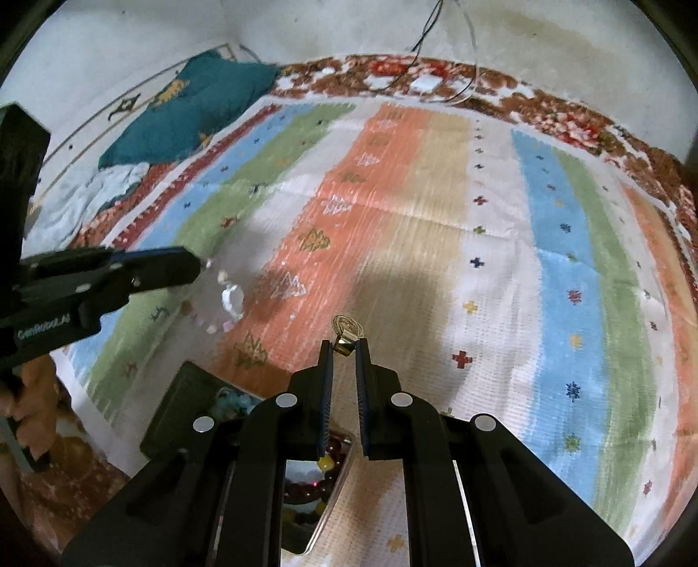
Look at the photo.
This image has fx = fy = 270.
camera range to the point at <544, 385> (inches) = 8
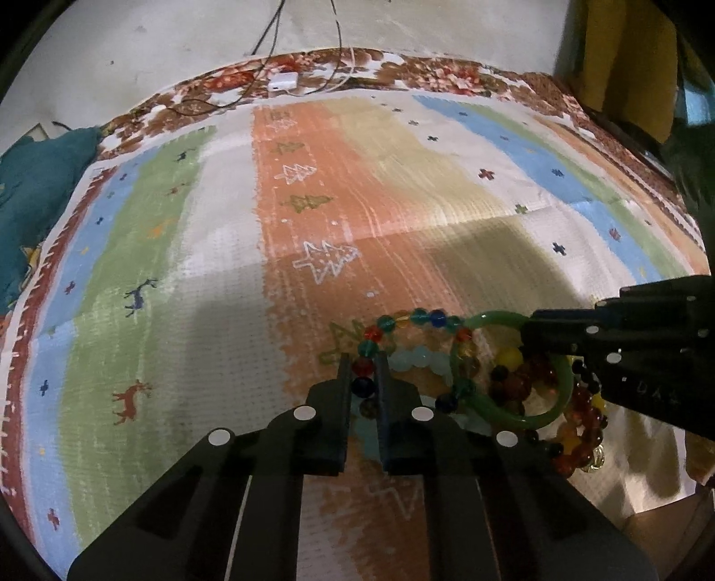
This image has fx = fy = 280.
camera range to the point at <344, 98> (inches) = 17
